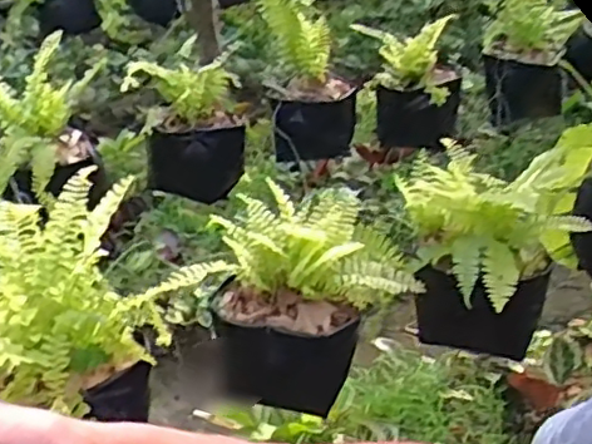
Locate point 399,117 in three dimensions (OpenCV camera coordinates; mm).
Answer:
(200, -202, 1492)

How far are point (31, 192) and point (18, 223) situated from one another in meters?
0.367

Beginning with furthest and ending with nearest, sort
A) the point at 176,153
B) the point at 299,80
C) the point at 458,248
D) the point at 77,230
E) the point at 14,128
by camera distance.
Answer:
the point at 299,80 > the point at 176,153 > the point at 14,128 > the point at 458,248 > the point at 77,230

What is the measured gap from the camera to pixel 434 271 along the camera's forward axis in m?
0.893

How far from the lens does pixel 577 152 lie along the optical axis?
1176mm

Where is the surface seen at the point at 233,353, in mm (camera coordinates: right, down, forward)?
(-64, 134, 793)

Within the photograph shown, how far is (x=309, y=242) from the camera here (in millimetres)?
753

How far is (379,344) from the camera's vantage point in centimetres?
183.1

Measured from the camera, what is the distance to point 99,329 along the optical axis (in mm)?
689

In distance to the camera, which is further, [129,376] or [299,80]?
[299,80]

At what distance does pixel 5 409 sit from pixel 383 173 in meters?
2.416

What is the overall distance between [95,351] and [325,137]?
76.0 cm

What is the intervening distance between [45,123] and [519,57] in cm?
103.9

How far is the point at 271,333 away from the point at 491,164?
220.9 cm

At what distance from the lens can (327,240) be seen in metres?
0.752

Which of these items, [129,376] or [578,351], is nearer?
[129,376]

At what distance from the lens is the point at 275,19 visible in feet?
4.326

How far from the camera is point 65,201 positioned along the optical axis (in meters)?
0.726

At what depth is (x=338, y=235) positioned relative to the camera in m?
0.782

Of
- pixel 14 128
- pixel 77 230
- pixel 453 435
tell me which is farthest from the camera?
pixel 453 435

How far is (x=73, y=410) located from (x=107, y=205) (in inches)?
7.33

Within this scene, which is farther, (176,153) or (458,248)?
(176,153)

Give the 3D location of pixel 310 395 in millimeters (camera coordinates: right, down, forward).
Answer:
(16, 187, 832)
